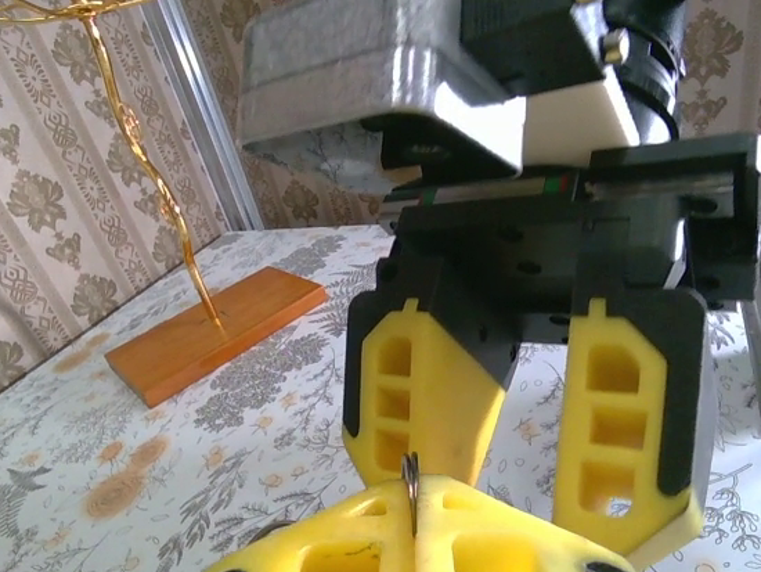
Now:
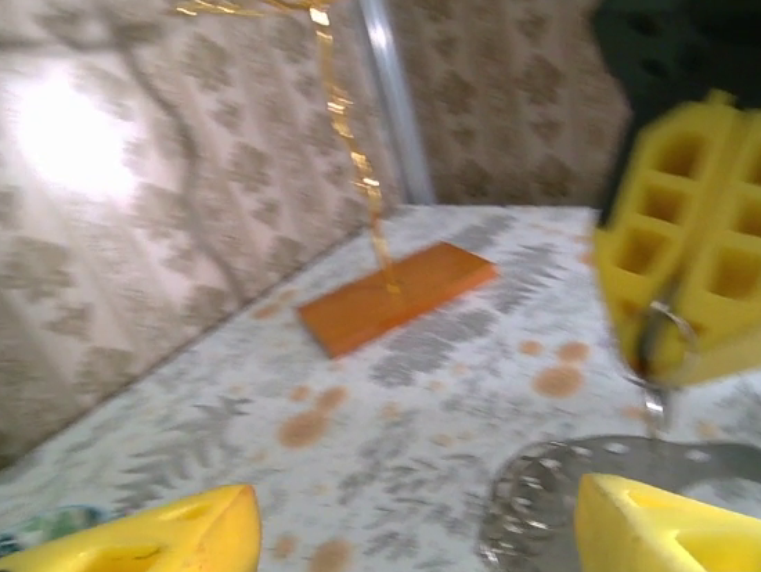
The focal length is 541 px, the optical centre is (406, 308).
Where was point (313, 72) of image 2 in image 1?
[103, 90]
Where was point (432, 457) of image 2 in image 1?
[263, 501]
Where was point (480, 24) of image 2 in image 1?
hidden
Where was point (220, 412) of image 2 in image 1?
[9, 489]
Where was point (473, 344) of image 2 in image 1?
[305, 371]
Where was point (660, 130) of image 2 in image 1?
moved
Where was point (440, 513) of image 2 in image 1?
hidden
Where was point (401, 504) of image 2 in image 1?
hidden
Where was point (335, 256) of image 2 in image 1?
[155, 292]
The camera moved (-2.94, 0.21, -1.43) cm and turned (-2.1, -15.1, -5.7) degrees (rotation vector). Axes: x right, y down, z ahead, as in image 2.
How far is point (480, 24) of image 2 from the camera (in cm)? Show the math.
Same point in image 1: hidden, so can't triangulate
Estimated depth: about 73.4 cm
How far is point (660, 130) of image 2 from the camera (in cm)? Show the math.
Same point in image 1: it moved, so can't triangulate
Estimated depth: about 12.8 cm
